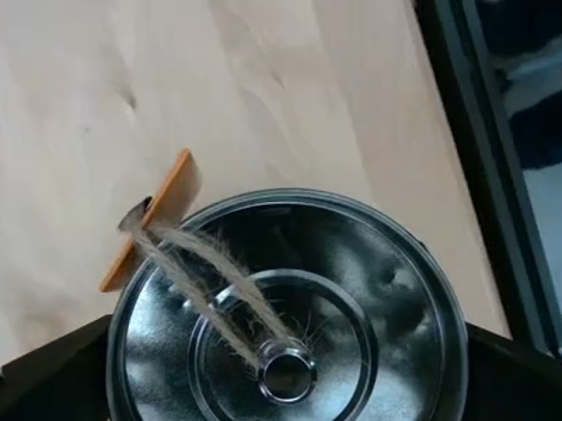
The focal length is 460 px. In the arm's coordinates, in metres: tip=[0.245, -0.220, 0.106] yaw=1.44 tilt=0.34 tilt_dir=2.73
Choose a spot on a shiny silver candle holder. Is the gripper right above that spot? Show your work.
Shiny silver candle holder: pixel (290, 350)
Spot straight below the gripper: (278, 336)
Error right in the picture ~ -0.002 m
Error up in the picture ~ 0.002 m
Picture right, in the arm's axes = (cos(yaw), sin(yaw)) = (cos(1.44), sin(1.44)) = (0.130, 0.991)
Picture up, in the arm's axes = (-sin(yaw), cos(yaw)) = (-0.991, 0.130)
Move = error right * picture right + error up * picture up = -0.002 * (0.130, 0.991) + 0.002 * (-0.991, 0.130) = (-0.002, -0.002) m
Goal = tip + move = (0.245, -0.220) + (-0.002, -0.002) = (0.243, -0.222) m
Length of the move = sqrt((-0.002)**2 + (-0.002)**2) = 0.003 m
Lined up (within 0.02 m)? 0.003 < 0.02, so yes
